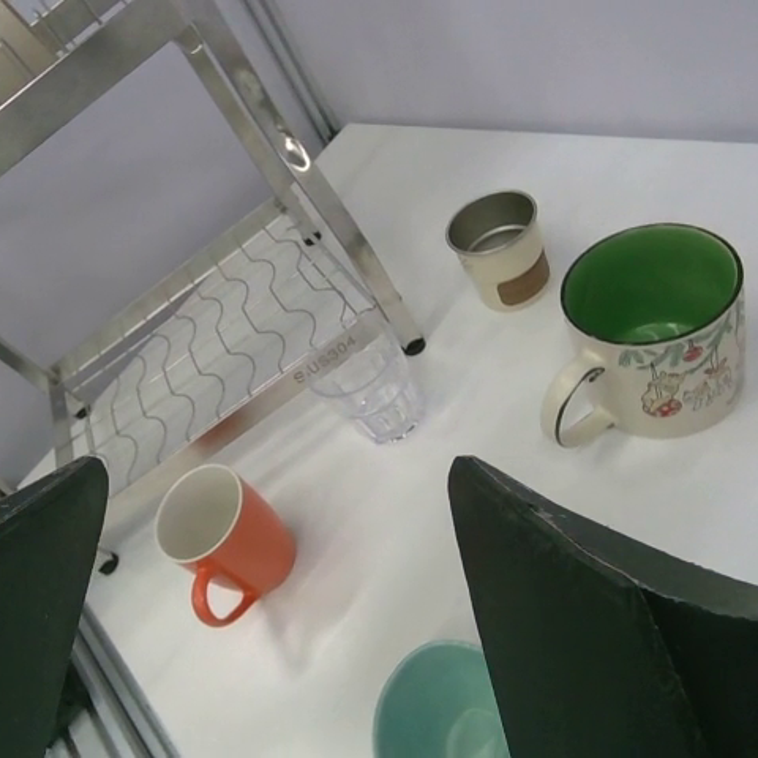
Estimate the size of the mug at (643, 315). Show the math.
Real span ≈ 14.3 cm
Endpoints: (643, 226), (643, 435)
Span in pixels = 435 - 226 = 209 px
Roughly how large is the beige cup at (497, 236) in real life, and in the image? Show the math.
Real span ≈ 10.2 cm
Endpoints: (479, 200), (530, 302)
Span in pixels = √((530 - 479)² + (302 - 200)²) = 114 px
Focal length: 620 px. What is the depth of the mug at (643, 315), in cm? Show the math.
Distance from the camera = focal length · real span / span in pixels = 620 · 14.3 / 209 = 42.4 cm
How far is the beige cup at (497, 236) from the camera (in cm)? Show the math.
Distance from the camera = focal length · real span / span in pixels = 620 · 10.2 / 114 = 55.5 cm
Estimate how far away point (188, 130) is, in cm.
84.7
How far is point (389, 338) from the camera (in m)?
0.542
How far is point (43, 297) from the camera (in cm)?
80.6
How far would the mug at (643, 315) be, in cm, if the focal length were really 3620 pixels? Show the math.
Distance from the camera = focal length · real span / span in pixels = 3620 · 14.3 / 209 = 247.7 cm
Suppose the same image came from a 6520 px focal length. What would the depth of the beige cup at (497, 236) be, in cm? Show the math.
Distance from the camera = focal length · real span / span in pixels = 6520 · 10.2 / 114 = 583.4 cm
